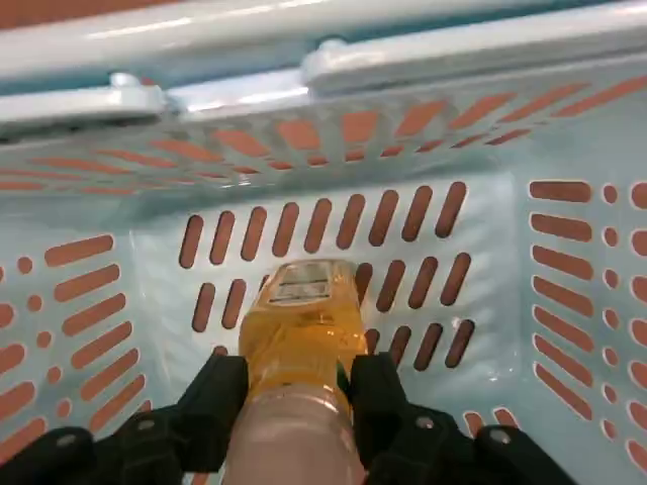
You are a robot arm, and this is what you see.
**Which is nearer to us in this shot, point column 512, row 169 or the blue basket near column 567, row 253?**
The blue basket near column 567, row 253.

